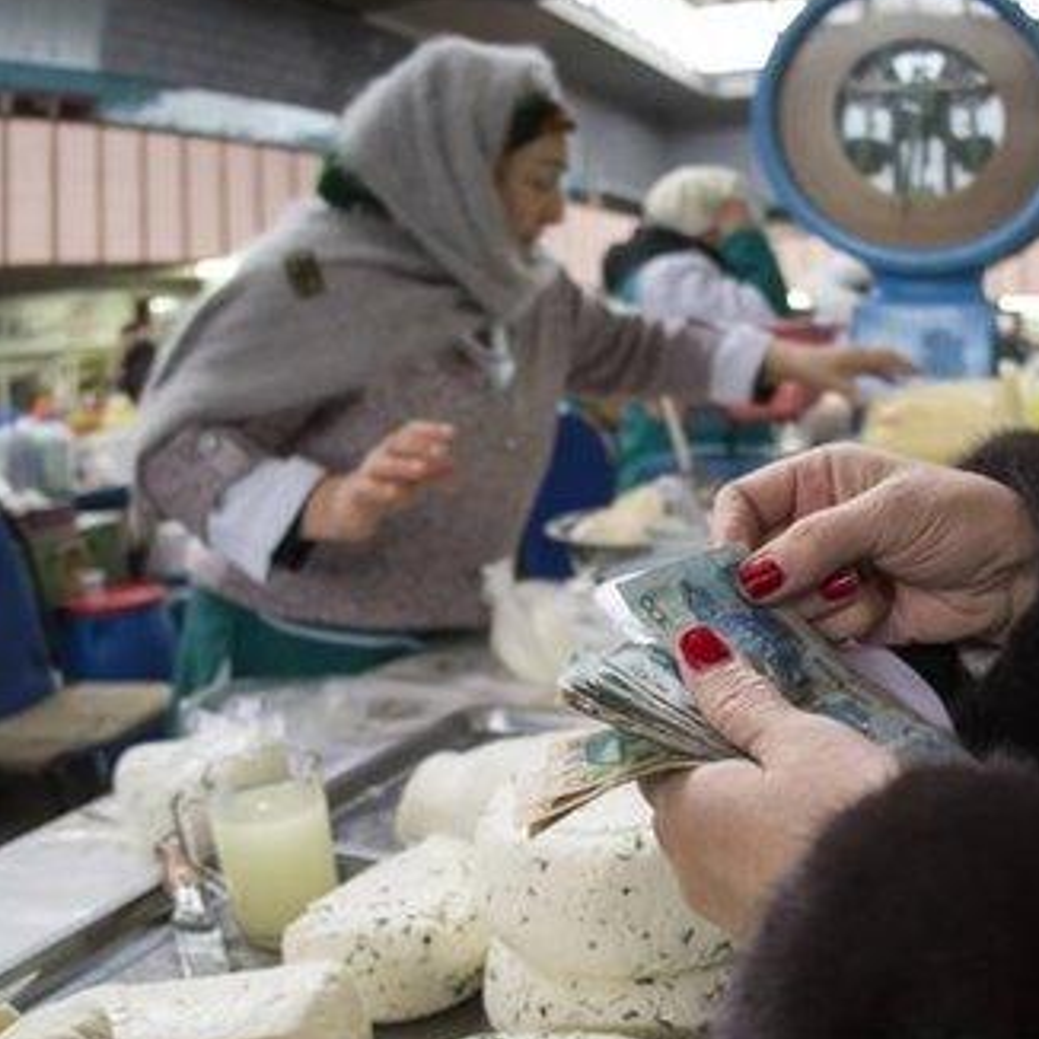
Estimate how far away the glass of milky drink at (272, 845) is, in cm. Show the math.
Endpoints: (239, 752), (278, 949)
Real span ≈ 19.7 cm
Span in the image = √((278 - 239)² + (949 - 752)²) = 201 px
Focal length ≈ 1360 px
Depth = focal length × real span / span in the image = 1360 × 19.7 / 201 = 133.3 cm
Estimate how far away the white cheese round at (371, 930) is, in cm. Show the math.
Endpoints: (281, 941), (486, 940)
Real span ≈ 17.9 cm
Span in the image = √((486 - 281)² + (941 - 940)²) = 205 px
Depth = focal length × real span / span in the image = 1360 × 17.9 / 205 = 118.8 cm
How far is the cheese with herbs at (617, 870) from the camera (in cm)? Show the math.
Endpoints: (489, 936), (727, 937)
Real span ≈ 19.2 cm
Span in the image = √((727 - 489)² + (937 - 936)²) = 238 px
Depth = focal length × real span / span in the image = 1360 × 19.2 / 238 = 109.7 cm
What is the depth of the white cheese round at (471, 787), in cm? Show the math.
Endpoints: (397, 840), (558, 733)
Real span ≈ 21.0 cm
Span in the image = √((558 - 397)² + (840 - 733)²) = 193 px
Depth = focal length × real span / span in the image = 1360 × 21.0 / 193 = 148.0 cm
